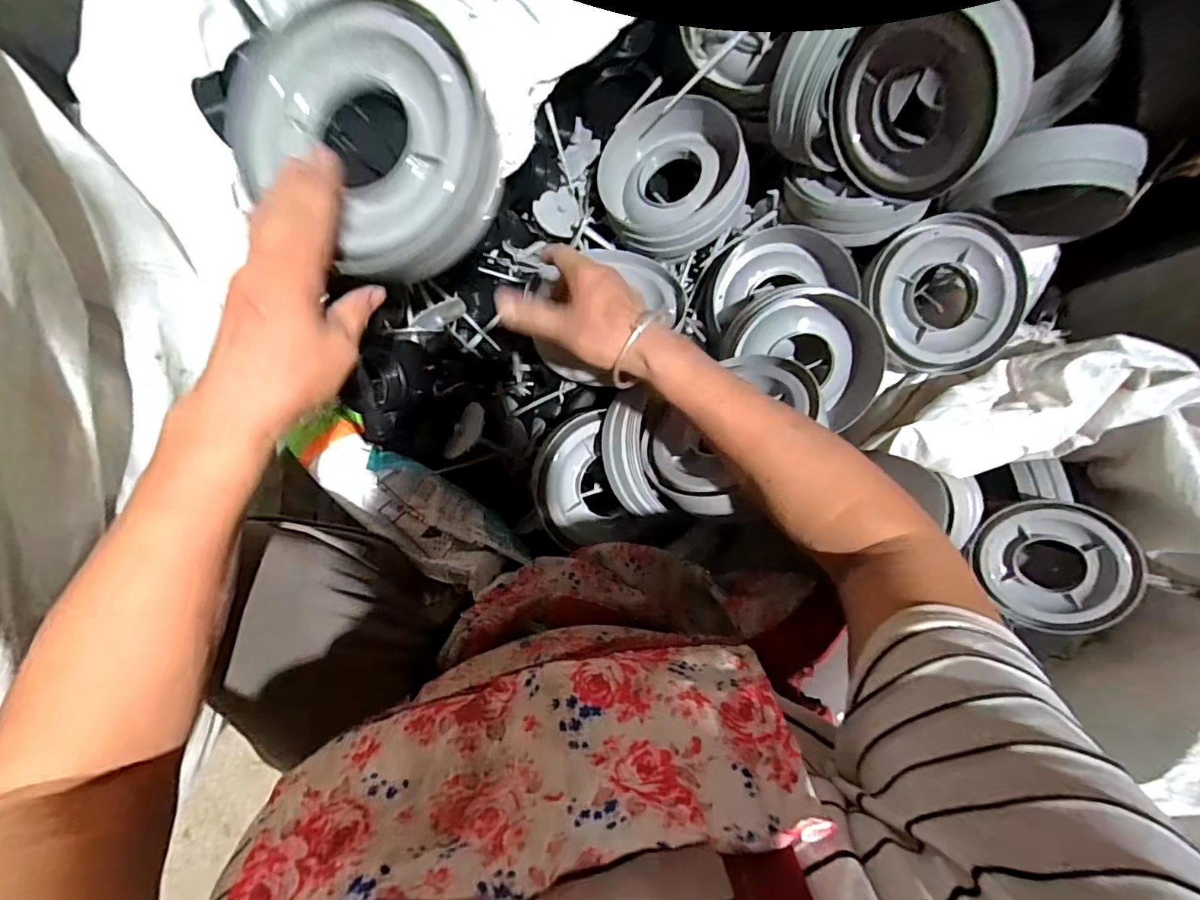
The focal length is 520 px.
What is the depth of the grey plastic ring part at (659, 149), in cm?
58.4
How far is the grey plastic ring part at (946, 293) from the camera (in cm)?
56.1
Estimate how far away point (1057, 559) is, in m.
0.642
